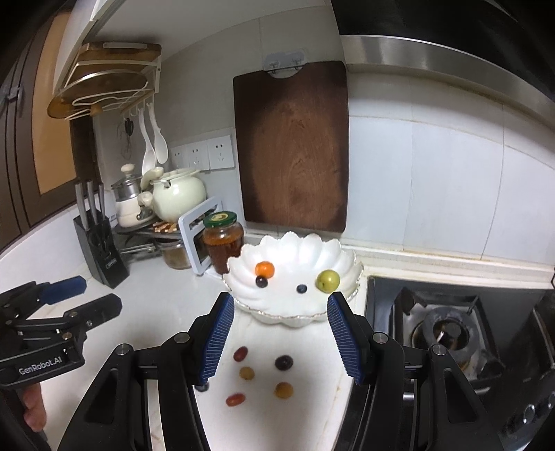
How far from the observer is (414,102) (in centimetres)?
31.5

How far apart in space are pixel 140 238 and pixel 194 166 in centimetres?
33.2

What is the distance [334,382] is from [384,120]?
0.50 m

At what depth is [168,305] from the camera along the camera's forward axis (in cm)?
43.5

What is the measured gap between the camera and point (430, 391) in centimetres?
4.4

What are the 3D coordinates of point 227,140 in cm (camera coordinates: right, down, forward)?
(-14.2, -26.0, 51.4)

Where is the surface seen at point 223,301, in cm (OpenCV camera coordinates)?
(-3.0, 3.3, 10.6)

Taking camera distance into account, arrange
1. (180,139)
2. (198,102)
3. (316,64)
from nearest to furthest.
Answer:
1. (316,64)
2. (198,102)
3. (180,139)

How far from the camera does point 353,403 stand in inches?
8.65

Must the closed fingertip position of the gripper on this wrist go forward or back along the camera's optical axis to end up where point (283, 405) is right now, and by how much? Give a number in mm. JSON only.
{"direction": "forward", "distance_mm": 107}

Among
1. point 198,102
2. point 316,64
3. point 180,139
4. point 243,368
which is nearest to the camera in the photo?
point 243,368

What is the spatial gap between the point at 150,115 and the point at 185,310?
525 millimetres

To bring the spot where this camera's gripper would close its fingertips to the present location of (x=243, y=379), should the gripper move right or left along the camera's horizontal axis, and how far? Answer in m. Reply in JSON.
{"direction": "left", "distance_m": 0.059}

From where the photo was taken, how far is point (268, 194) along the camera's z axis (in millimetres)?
519

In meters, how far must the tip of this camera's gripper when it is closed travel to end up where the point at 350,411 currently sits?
0.24

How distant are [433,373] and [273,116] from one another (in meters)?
0.50

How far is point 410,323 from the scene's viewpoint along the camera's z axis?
327 mm

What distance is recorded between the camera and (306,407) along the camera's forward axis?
0.758 feet

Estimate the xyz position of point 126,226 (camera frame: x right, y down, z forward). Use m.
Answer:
(-0.474, -0.036, 0.534)

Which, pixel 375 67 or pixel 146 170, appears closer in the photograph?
pixel 375 67

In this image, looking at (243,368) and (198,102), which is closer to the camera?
(243,368)

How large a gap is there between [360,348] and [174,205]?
1.757 ft

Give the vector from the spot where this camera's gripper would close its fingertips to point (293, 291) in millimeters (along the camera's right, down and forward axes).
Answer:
(27, 78, 321)

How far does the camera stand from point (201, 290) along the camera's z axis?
48.6 cm

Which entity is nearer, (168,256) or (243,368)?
(243,368)

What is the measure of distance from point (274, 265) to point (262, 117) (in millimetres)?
356

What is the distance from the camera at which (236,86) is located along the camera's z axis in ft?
1.36
